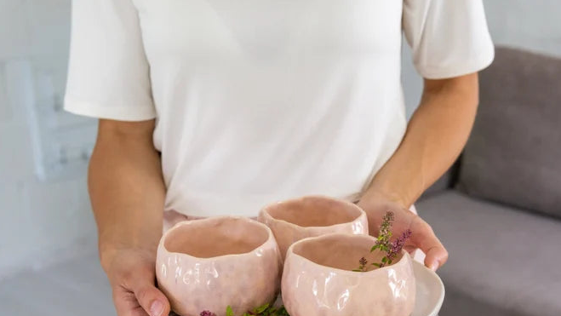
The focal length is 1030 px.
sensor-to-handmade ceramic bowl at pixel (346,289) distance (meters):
0.979
